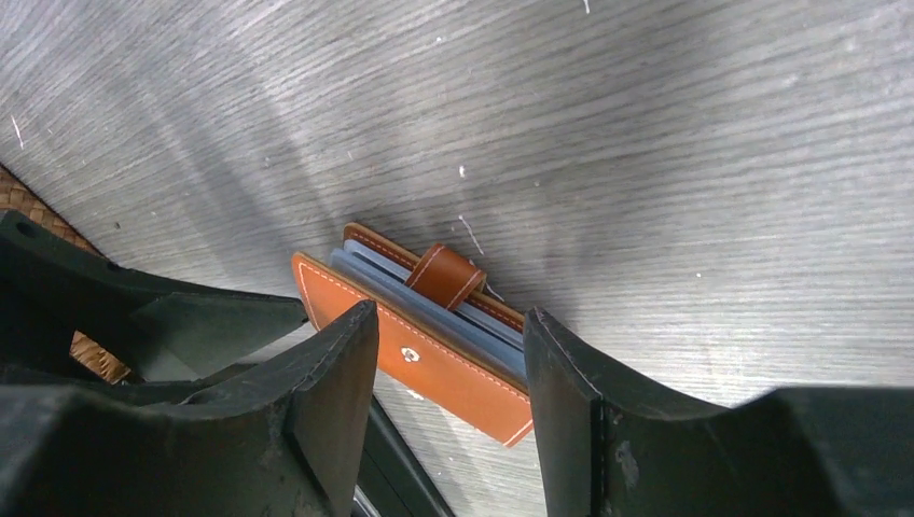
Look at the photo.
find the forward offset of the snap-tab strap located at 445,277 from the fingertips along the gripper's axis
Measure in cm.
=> Roughly 2.3 cm
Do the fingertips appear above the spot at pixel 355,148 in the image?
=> No
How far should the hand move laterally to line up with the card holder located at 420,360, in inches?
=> 0.4 in left
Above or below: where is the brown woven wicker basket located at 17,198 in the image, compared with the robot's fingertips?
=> Above
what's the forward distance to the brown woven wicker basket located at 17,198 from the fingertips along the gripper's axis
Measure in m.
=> Roughly 0.152 m
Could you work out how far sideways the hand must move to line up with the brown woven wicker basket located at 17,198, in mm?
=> 302 mm left
